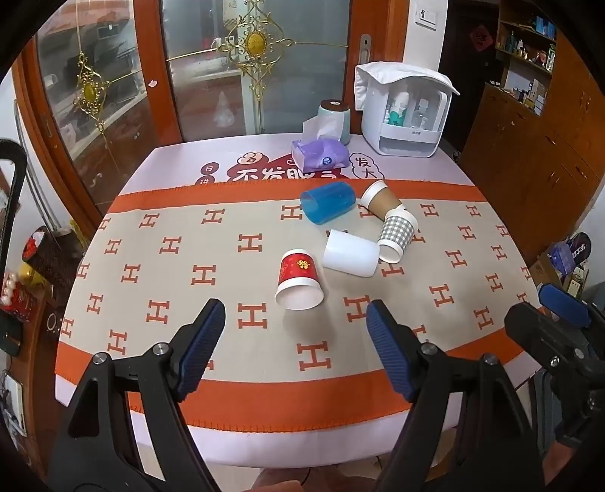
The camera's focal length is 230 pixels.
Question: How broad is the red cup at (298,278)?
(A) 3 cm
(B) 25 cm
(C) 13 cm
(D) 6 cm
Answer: D

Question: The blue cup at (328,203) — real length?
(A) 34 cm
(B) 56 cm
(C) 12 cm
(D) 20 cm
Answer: C

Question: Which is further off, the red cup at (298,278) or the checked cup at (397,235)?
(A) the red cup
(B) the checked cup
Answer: B

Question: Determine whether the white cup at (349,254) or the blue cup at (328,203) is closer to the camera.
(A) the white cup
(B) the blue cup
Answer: A

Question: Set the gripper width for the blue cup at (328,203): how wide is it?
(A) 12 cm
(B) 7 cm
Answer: B

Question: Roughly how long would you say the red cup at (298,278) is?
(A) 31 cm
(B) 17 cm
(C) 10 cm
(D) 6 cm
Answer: C

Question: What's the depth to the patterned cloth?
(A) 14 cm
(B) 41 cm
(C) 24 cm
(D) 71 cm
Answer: B

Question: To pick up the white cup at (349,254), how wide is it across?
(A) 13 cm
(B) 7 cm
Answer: B

